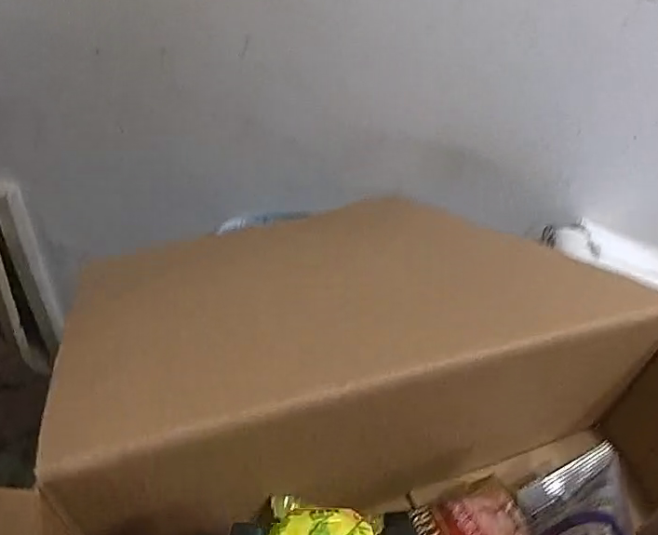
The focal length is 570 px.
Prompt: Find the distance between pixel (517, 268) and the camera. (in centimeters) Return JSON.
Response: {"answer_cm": 23.9}

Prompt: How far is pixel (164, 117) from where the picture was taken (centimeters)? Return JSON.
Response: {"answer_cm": 45.6}

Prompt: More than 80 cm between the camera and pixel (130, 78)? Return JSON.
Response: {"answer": false}

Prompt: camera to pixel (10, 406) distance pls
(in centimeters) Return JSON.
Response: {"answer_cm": 54.2}

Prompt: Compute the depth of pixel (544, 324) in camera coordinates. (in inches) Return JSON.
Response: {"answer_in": 7.0}

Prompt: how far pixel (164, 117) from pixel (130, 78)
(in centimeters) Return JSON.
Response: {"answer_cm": 4.6}

